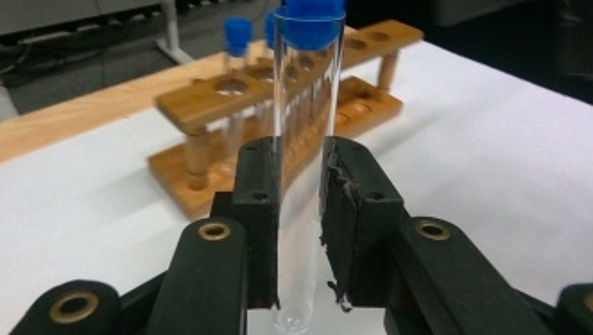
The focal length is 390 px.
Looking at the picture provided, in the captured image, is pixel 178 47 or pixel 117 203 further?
pixel 178 47

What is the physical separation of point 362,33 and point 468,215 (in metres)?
0.17

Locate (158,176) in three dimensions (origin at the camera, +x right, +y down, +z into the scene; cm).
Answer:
(-10.5, 0.7, 28.9)

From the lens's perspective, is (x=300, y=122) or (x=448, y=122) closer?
(x=300, y=122)

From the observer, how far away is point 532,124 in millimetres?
409

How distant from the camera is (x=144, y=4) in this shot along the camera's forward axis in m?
1.63

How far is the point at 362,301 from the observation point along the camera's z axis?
0.281 ft

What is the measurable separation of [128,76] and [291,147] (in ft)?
5.81

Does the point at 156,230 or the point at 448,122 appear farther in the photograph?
the point at 448,122

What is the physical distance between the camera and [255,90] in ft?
0.81

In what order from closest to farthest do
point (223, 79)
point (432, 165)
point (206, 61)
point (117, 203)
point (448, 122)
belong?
point (223, 79)
point (117, 203)
point (432, 165)
point (448, 122)
point (206, 61)

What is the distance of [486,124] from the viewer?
1.318ft

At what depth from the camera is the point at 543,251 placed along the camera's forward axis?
0.929ft

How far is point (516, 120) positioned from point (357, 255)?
0.40 metres

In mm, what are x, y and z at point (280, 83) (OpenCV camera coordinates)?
(-3, -16, 72)

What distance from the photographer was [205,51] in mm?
1878

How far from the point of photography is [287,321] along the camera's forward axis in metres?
0.10

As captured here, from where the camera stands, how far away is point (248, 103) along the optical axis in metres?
0.24

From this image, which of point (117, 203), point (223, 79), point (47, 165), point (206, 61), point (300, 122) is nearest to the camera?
point (300, 122)

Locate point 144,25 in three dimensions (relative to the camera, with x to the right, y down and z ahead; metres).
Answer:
(-0.834, -0.776, 2.044)

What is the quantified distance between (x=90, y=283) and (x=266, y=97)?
20.3 cm

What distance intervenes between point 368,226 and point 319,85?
29 millimetres

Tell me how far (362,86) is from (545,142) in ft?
0.58
